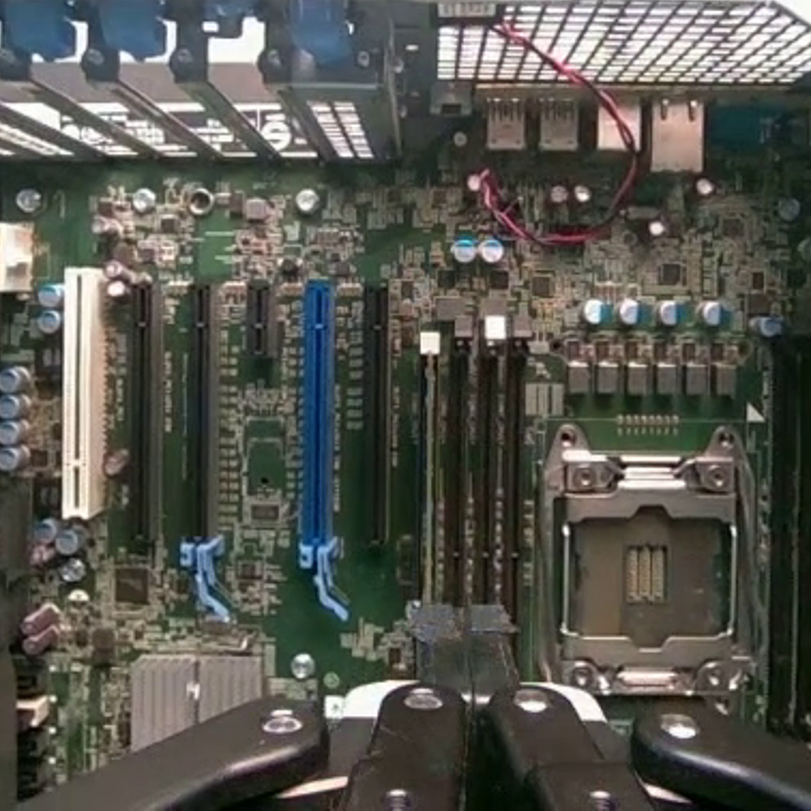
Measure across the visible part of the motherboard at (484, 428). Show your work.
True size: about 27.4 cm
Opposite edges: (3, 468), (777, 404)
Size in the image = sqrt((777 - 3)^2 + (468 - 404)^2) = 777 px
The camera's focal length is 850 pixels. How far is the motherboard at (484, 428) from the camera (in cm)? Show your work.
Distance from the camera = focal length * true size / size in the image = 850 * 27.4 / 777 = 30.0 cm
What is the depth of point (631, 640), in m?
0.30
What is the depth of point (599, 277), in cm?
30.0
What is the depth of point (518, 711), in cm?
10.5
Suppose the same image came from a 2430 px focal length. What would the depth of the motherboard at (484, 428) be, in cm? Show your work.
Distance from the camera = focal length * true size / size in the image = 2430 * 27.4 / 777 = 85.7 cm
